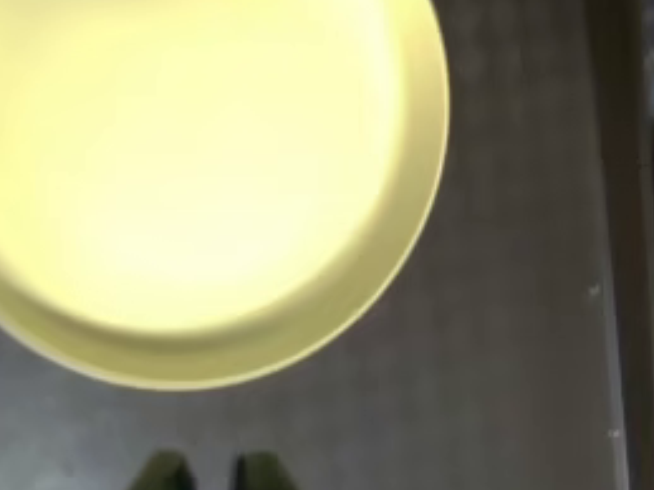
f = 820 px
how about the point at (284, 82), is it farther than 10 centimetres from the camera
Reply YES or NO. -> YES
Length of the straight line joining the point at (422, 337) and the point at (284, 82)? No need to be exact. Write numbers in words. -> twelve centimetres
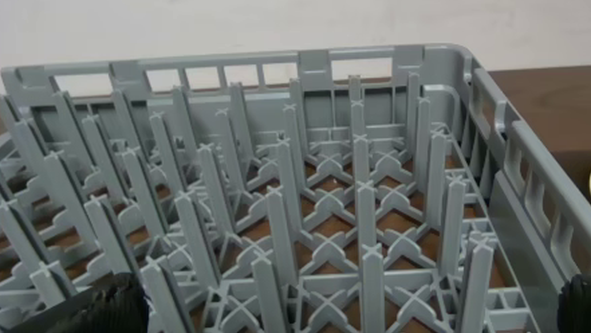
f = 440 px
how about the point at (85, 297), is it farther than 6 centimetres from the camera
Reply YES or NO. -> YES
Length of the straight line joining the point at (137, 23) and the point at (481, 23)? No need to be exact. Write numbers in words. -> forty-four centimetres
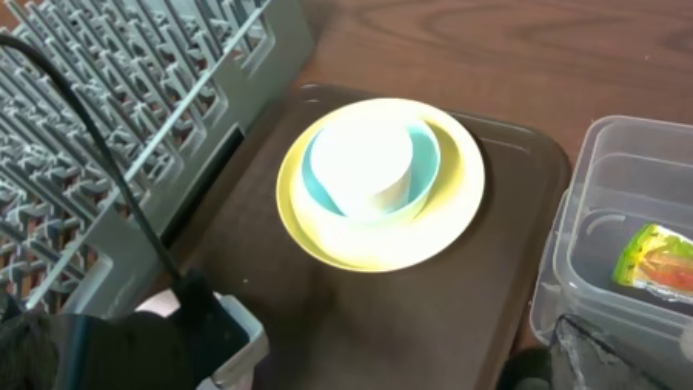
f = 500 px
how about the point at (401, 202), is it farther than 54 centimetres from the camera
Reply YES or NO. -> NO
Length of the straight line joining the point at (521, 3) and the point at (538, 188)? No need to be exact. Write numbers in words. -> twenty-five centimetres
